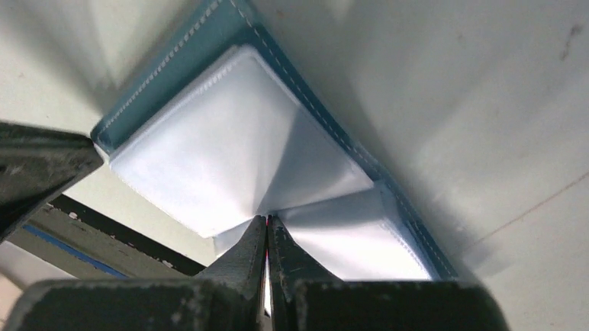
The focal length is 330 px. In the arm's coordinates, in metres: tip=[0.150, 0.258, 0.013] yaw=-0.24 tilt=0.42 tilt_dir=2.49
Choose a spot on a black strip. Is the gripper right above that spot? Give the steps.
Black strip: pixel (64, 204)
Spot straight below the gripper: (269, 217)
Offset right in the image ≈ -0.154 m
Offset up in the image ≈ -0.049 m, after correcting for the viewing angle (in raw pixels, the point is above the landing spot)
Image right, in the arm's axes = (cos(yaw), sin(yaw)) = (cos(-0.24), sin(-0.24)) = (0.971, -0.238)
Image up, in the arm's axes = (-sin(yaw), cos(yaw)) = (0.238, 0.971)
Move = offset right * image right + offset up * image up = -0.154 * (0.971, -0.238) + (-0.049) * (0.238, 0.971) = (-0.161, -0.011) m
New position = tip + move = (0.150, 0.258) + (-0.161, -0.011) = (-0.011, 0.247) m
Distance to move = sqrt((-0.161)^2 + (-0.011)^2) = 0.161 m
Lined up (within 0.02 m)? 0.161 >= 0.02, so no
